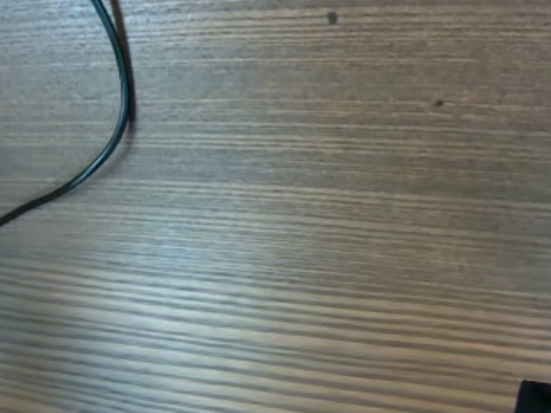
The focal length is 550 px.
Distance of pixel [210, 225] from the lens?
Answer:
22.6 centimetres
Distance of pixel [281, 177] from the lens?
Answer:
21.0 centimetres
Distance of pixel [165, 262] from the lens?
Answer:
24.0 centimetres
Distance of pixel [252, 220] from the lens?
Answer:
22.1 centimetres
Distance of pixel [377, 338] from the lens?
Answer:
22.8 centimetres
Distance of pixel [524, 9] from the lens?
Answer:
16.8 centimetres
